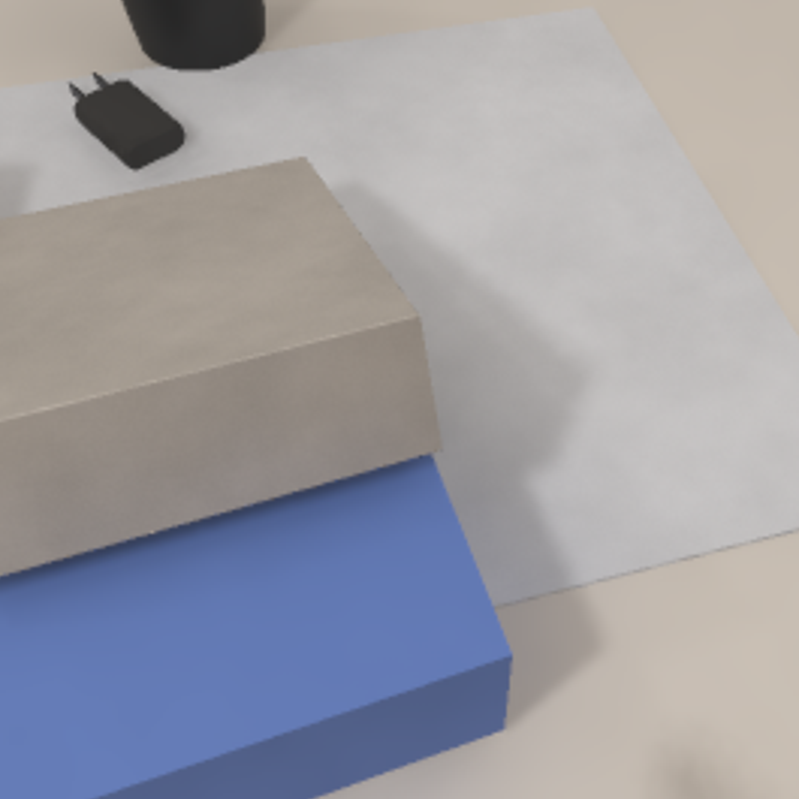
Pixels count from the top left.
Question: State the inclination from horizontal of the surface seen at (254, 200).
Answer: 24°

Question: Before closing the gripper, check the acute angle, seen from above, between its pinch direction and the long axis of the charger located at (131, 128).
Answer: 48°

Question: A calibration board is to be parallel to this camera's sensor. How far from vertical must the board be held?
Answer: 52°

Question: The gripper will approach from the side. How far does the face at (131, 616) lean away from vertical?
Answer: 90°

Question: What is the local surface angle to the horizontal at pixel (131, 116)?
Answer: 0°

